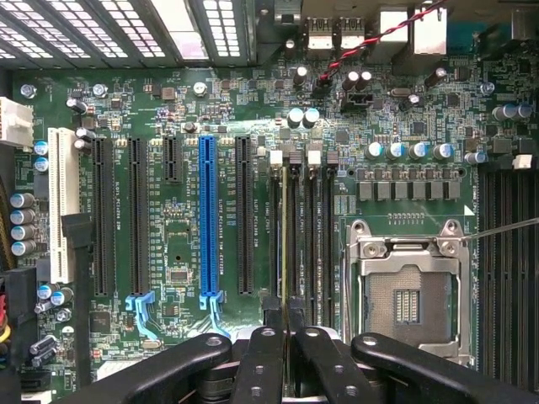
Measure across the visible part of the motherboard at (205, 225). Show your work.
Physical span ≈ 26.7 cm
Edges: (33, 234), (481, 212)
Apparent span = √((481 − 33)² + (234 − 212)²) = 449 px
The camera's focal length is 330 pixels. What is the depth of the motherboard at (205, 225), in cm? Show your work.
Depth = focal length × physical span ÷ apparent span = 330 × 26.7 ÷ 449 = 19.6 cm
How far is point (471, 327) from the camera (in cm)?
19.8
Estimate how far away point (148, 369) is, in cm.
8.4
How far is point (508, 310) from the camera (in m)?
0.196
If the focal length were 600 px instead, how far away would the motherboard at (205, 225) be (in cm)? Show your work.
Depth = focal length × physical span ÷ apparent span = 600 × 26.7 ÷ 449 = 35.7 cm
